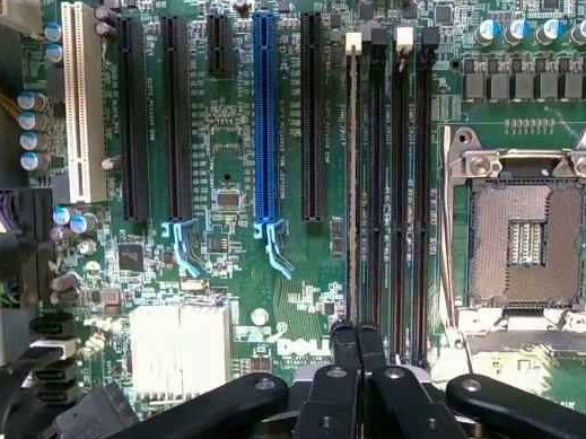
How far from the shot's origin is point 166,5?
201 mm

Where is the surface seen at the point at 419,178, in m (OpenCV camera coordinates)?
(0.056, -0.018, 0.193)

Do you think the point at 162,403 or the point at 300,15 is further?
the point at 162,403

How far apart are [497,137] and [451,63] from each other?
38 millimetres

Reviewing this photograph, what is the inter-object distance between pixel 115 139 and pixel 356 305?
134mm

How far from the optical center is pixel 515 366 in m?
0.20

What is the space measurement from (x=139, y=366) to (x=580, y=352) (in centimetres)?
19.7

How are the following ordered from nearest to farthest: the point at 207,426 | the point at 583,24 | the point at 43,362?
the point at 207,426 → the point at 583,24 → the point at 43,362

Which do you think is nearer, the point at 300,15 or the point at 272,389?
the point at 272,389

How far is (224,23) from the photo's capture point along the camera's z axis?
19.3 centimetres

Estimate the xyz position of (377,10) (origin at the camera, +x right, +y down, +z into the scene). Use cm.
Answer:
(3.7, -9.2, 19.1)

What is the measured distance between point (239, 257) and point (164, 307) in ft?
0.14

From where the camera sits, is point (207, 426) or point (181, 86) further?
point (181, 86)

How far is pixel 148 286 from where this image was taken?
21.5 cm

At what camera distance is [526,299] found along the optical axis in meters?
0.19

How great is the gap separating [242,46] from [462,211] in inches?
4.85

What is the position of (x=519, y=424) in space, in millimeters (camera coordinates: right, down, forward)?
(46, 41, 87)

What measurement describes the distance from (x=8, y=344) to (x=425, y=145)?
0.705ft

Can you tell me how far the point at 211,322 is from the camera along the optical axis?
20.6cm

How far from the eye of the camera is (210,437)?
8.9 centimetres

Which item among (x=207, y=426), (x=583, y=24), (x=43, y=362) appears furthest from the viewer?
(x=43, y=362)

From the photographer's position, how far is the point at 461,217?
195 mm

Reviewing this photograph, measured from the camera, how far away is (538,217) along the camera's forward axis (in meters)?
0.19
